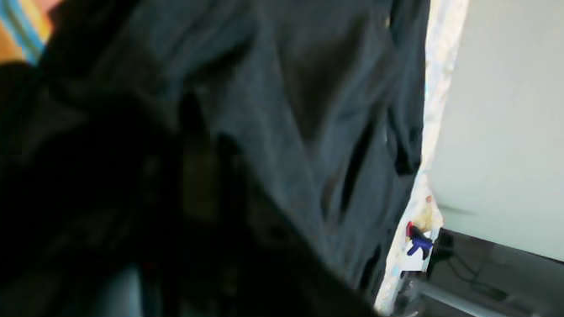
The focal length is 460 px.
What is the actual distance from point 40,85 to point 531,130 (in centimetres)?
85.2

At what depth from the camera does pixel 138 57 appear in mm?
102

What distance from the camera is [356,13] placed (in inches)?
8.63

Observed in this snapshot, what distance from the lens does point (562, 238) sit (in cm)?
95.7

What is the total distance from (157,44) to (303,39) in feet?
0.303

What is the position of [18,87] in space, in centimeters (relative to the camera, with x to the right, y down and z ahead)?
(-5.2, -1.4, 8.3)

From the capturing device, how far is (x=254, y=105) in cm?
14.8

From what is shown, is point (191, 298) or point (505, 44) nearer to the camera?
point (191, 298)

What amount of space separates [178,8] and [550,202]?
941 millimetres

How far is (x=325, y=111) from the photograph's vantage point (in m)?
0.209

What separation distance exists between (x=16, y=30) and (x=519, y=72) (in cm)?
78.1

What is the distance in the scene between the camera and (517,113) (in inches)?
31.74

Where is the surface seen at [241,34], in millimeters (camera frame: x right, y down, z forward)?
(-12, -36, 136)

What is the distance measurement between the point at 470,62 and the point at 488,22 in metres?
0.073

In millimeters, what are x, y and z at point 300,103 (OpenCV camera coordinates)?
(6, -22, 196)

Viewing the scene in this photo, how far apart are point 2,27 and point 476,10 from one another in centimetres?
72.5

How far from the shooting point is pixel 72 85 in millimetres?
87

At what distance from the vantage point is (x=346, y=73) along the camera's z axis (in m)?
0.217

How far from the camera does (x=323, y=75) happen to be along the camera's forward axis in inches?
8.10
